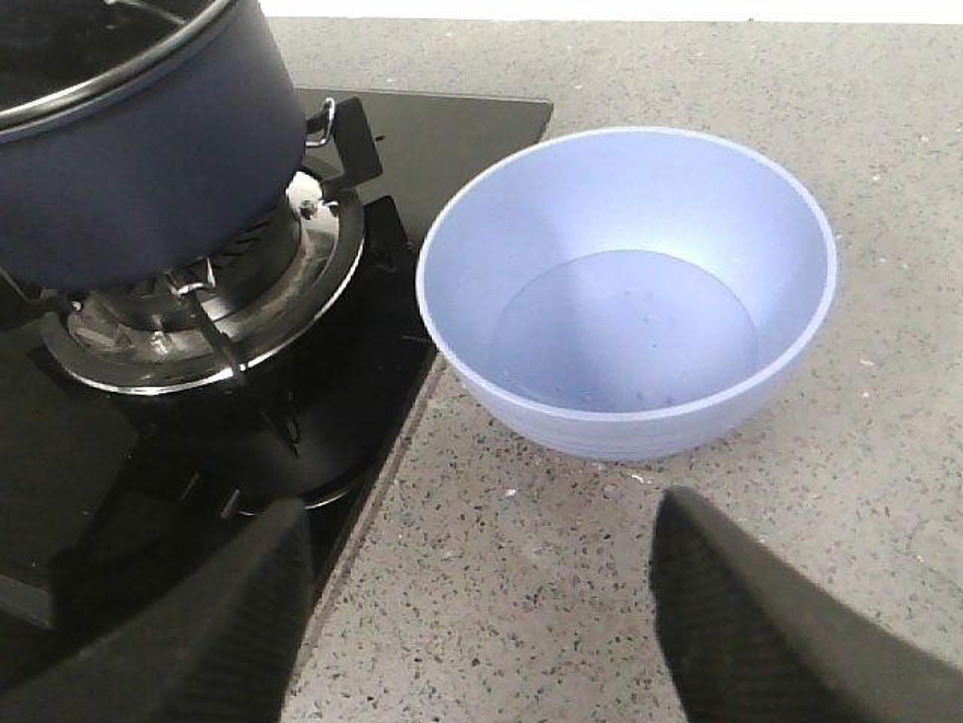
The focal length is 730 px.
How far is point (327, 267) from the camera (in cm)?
37.8
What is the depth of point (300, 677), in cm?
26.3
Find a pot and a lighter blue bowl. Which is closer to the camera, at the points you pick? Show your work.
Pot: at (152, 131), depth ~ 26.8 cm
Lighter blue bowl: at (626, 285), depth ~ 33.8 cm
Comparison: 26.8 < 33.8
Closer to the camera: pot
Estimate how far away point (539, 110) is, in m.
0.451
